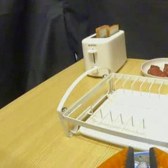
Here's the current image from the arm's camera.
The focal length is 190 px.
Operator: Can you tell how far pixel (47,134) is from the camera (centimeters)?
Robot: Roughly 45.9 centimeters.
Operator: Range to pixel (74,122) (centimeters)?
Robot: About 39.9 centimeters from the camera.
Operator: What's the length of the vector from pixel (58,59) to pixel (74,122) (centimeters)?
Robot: approx 71.7 centimeters
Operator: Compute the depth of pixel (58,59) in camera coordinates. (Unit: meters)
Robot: About 1.061 meters.
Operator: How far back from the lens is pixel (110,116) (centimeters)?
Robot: 48.3 centimeters.
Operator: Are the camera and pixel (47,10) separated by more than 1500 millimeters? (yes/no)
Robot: no
